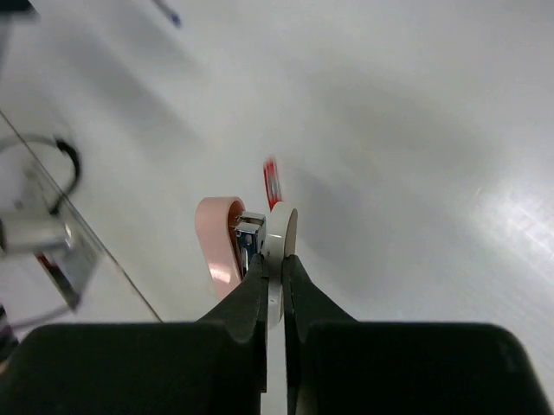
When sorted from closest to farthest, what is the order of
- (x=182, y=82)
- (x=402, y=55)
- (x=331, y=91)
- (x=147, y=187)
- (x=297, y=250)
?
1. (x=402, y=55)
2. (x=331, y=91)
3. (x=297, y=250)
4. (x=182, y=82)
5. (x=147, y=187)

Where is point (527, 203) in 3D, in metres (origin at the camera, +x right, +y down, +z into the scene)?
(0.168, -0.006, 0.232)

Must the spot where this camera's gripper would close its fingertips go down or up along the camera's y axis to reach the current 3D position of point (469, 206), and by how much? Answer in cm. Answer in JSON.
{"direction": "up", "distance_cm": 2.6}

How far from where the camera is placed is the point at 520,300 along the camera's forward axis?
9.40 inches

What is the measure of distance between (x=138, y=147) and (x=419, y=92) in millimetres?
313

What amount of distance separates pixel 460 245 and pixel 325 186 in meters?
0.116

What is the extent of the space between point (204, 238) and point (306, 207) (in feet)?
0.568

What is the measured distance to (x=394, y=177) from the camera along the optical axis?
27.2 centimetres

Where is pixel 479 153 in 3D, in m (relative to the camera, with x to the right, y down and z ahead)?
(0.141, -0.042, 0.243)

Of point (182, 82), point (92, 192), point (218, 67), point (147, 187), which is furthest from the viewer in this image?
point (92, 192)

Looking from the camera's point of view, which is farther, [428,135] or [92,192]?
[92,192]

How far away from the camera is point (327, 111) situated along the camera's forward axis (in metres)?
0.293

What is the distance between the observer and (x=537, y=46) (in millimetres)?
223

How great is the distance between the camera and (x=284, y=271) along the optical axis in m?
0.121

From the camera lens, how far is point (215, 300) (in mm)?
370

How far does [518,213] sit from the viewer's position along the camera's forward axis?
0.771ft

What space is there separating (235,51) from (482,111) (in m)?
0.226

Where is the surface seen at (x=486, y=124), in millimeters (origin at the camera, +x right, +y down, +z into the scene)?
(144, -62, 240)

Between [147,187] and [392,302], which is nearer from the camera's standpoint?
[392,302]

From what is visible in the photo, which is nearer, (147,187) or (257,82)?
(257,82)

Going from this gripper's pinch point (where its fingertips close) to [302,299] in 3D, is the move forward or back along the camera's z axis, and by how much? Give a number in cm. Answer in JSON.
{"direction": "back", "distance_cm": 5.6}

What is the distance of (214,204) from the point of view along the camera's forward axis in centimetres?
14.6

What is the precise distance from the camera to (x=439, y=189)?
257 mm

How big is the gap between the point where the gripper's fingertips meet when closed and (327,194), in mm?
161

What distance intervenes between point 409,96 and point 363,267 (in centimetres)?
14.3

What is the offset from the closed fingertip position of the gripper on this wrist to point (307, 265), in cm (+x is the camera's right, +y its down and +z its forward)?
(2.5, 2.8, 16.5)

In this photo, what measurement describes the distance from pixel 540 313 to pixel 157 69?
421 millimetres
